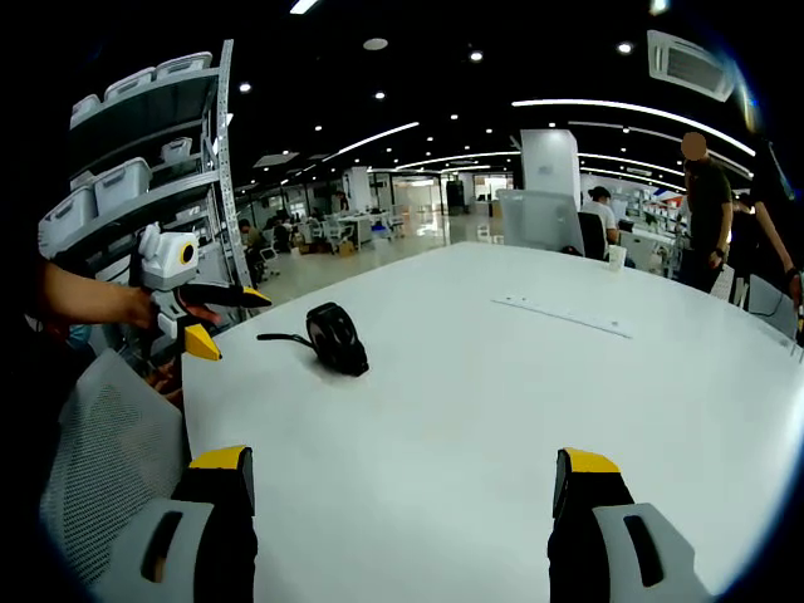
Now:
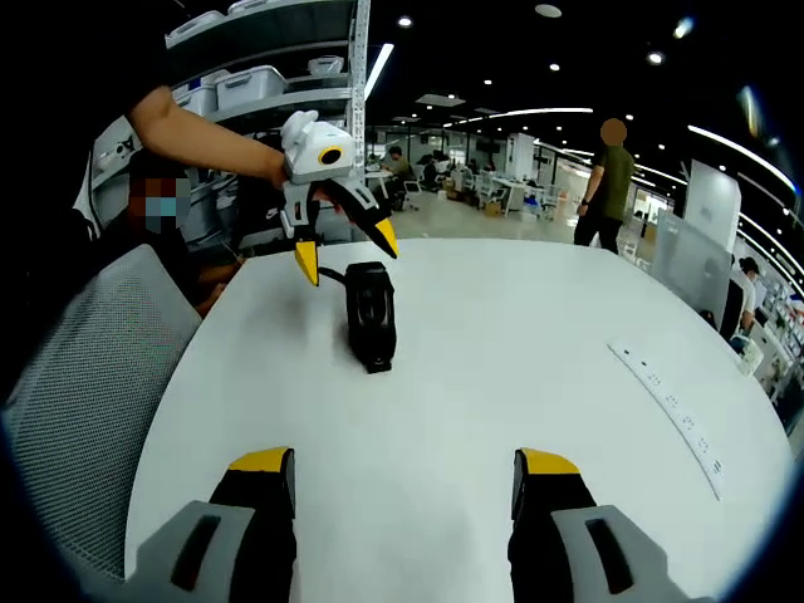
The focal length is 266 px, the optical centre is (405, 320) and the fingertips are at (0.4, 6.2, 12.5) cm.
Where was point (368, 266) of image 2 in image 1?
[320, 309]
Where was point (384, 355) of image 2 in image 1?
[363, 360]
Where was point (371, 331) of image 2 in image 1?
[346, 347]
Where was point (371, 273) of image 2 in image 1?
[323, 313]
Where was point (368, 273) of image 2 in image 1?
[321, 314]
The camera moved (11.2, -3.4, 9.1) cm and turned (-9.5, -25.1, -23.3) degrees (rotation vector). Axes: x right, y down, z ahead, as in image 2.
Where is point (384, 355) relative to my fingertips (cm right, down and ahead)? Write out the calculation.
In image 1: (363, 360)
Lens distortion: small
Without the rotation = (363, 360) rotated by (9.5, 25.1, 23.3) degrees = (475, 320)
Parallax in x = 475 - 384 = 91 px
Pixels from centre = 475 - 405 = 70 px
Depth = (focal length * move right - pixels from centre * move ahead) / parallax = (266 * 11.2 - 70 * 9.1) / 91 = (2979.2 - 637) / 91 = 2342.2 / 91 = 25.7 cm
Right of the camera = (x - centre x) * depth / focal length = (384 - 405) * 25.7 / 266 = -2.0 cm
Down from the camera = (y - centre y) * depth / focal length = (355 - 320) * 25.7 / 266 = 3.4 cm
Offset = (right, down, depth) - fingertips = (-2.0, 3.4, 25.7) - (0.4, 6.2, 12.5) = (-2.4, -2.8, 13.2) cm
Would the fingertips close on that exact spot? no
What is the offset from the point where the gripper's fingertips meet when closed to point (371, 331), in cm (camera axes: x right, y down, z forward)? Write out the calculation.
In image 1: (346, 347)
Lens distortion: small
Without the rotation = (346, 347) rotated by (9.5, 25.1, 23.3) degrees = (465, 302)
Parallax in x = 465 - 371 = 94 px
Pixels from centre = 465 - 405 = 60 px
Depth = (focal length * move right - pixels from centre * move ahead) / parallax = (266 * 11.2 - 60 * 9.1) / 94 = (2979.2 - 546) / 94 = 2433.2 / 94 = 25.9 cm
Right of the camera = (x - centre x) * depth / focal length = (371 - 405) * 25.9 / 266 = -3.3 cm
Down from the camera = (y - centre y) * depth / focal length = (331 - 320) * 25.9 / 266 = 1.1 cm
Offset = (right, down, depth) - fingertips = (-3.3, 1.1, 25.9) - (0.4, 6.2, 12.5) = (-3.7, -5.1, 13.4) cm
Would the fingertips close on that exact spot? no
